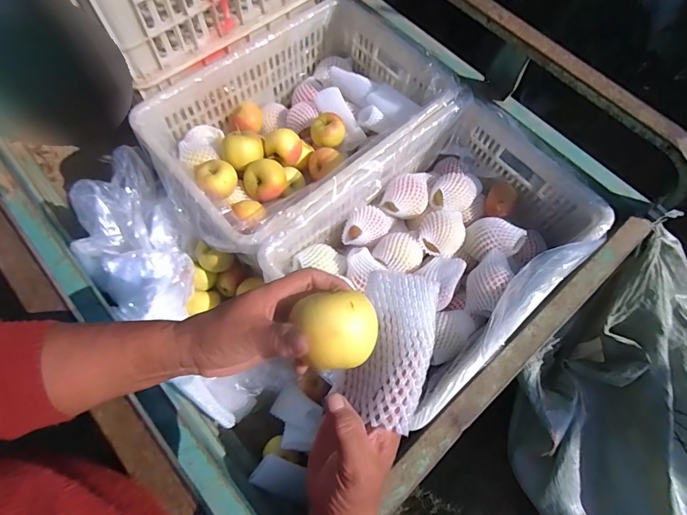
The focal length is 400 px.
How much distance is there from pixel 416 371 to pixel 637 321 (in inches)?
29.05

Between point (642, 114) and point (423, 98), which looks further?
point (423, 98)

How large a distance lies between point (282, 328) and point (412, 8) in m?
1.137

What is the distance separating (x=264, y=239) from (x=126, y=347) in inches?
13.23

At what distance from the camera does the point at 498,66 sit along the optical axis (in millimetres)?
751

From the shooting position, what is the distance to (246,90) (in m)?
0.851

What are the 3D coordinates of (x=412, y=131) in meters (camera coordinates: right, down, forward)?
(0.127, -0.232, 0.737)

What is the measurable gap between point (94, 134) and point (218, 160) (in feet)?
4.862

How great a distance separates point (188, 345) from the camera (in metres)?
0.306

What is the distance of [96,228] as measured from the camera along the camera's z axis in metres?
0.709

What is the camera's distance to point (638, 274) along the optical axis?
0.763 meters

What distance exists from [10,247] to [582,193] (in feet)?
2.834

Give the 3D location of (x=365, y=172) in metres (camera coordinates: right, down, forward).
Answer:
(0.039, -0.147, 0.695)

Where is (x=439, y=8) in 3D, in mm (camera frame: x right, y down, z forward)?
(266, -689, 1112)

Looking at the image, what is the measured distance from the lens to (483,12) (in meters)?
0.690

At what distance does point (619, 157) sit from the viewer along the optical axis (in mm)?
1380

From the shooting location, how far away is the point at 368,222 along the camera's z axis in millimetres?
733

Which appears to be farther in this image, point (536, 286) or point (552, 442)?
point (552, 442)

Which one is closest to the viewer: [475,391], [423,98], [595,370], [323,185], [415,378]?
[415,378]

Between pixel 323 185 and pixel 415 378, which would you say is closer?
pixel 415 378

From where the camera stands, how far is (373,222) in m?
0.741

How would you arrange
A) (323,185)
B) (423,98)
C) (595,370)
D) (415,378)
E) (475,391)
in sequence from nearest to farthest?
(415,378)
(475,391)
(323,185)
(423,98)
(595,370)

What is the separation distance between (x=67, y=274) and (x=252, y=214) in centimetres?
29.2
